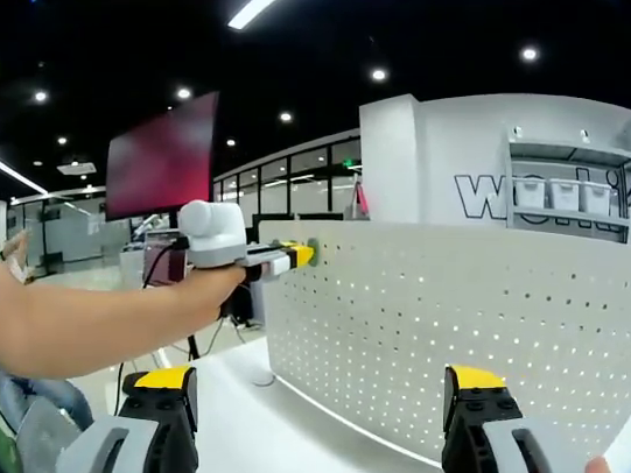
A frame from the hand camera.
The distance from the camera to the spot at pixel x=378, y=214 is 2.71 metres.
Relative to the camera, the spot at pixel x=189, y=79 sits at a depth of 2.43 metres.
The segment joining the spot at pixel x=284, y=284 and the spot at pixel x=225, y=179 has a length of 6.03 metres.
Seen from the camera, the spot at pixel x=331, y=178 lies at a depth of 4.18 metres.
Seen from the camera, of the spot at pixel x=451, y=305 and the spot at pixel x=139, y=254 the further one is the spot at pixel x=139, y=254.
